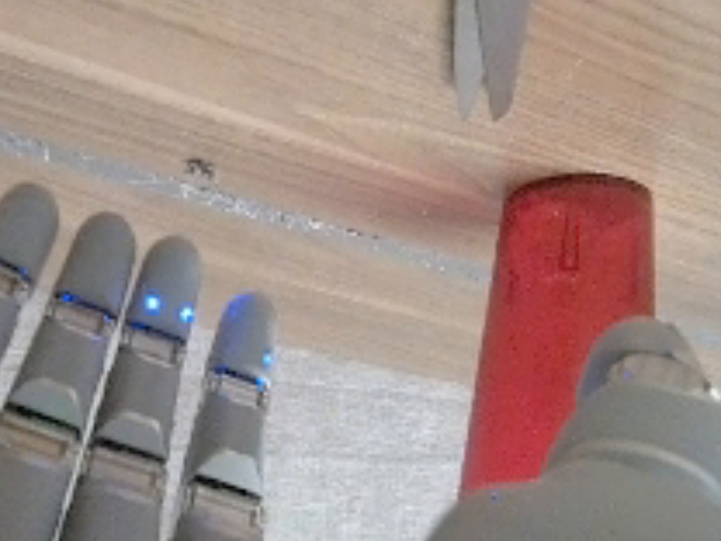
(1) Less than 90 centimetres from the camera: is that where pixel (396, 508) is? Reply YES or NO.
Solution: YES
(2) Looking at this photo, what's the depth of the red cup at (566, 324)? Roughly is fine.
Solution: ~31 centimetres
(3) What distance is pixel (279, 497) from the camera at? Roughly is fine.
Solution: ~64 centimetres
